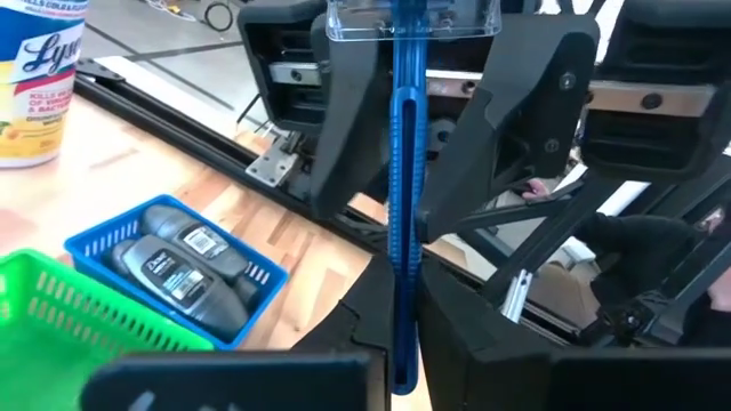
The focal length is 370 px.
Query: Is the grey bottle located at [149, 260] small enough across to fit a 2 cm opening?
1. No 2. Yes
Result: 1
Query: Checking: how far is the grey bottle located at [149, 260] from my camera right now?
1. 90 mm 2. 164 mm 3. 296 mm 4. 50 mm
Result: 3
